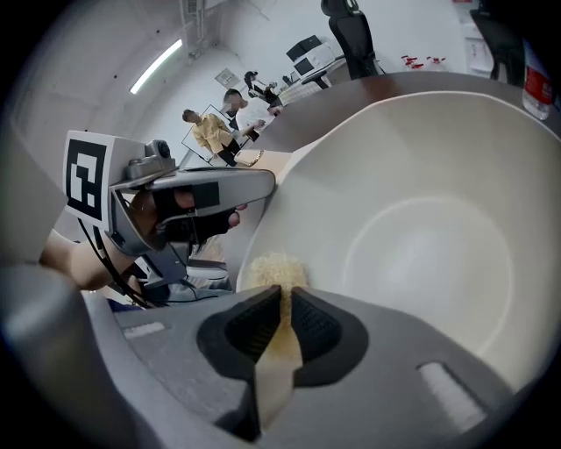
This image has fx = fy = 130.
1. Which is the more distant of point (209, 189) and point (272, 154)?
point (272, 154)
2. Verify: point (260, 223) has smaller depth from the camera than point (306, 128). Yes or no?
yes
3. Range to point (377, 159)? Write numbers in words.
one hundred twenty-four millimetres
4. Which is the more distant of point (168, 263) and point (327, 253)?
point (327, 253)
